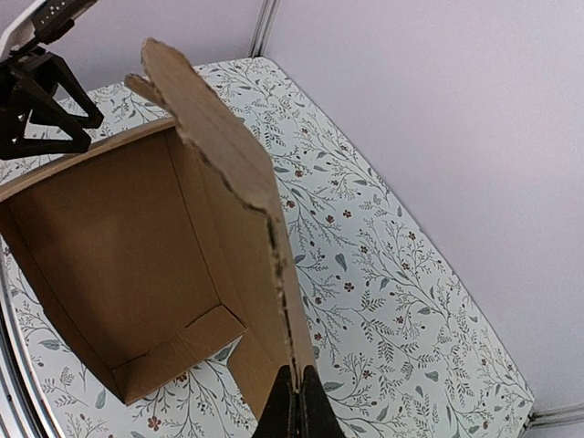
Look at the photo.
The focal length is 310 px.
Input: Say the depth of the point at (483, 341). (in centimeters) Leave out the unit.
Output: 51
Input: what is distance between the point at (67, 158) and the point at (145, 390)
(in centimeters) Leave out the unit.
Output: 26
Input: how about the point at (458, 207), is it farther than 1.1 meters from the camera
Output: No
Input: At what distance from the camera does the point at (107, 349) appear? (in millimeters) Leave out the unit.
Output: 292
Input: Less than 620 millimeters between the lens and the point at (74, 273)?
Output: Yes
